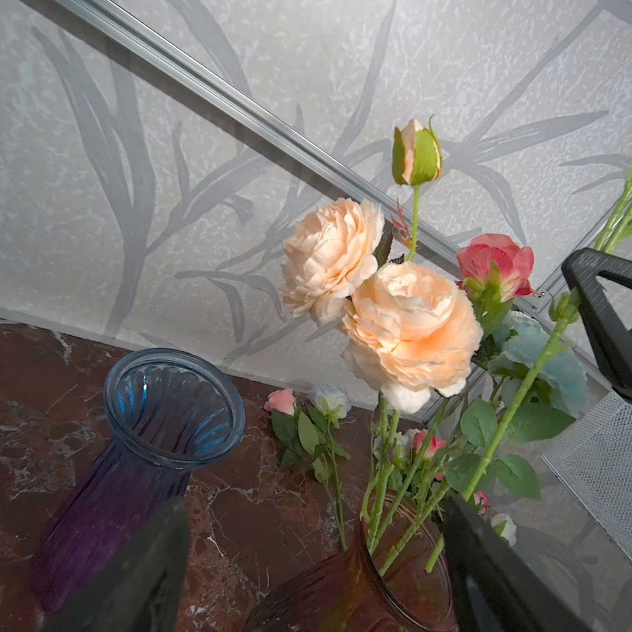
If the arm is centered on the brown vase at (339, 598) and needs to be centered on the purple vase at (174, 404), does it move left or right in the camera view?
Left
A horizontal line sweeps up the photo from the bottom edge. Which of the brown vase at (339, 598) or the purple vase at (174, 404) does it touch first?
The brown vase
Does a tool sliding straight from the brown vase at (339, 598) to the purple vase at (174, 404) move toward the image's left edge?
Yes
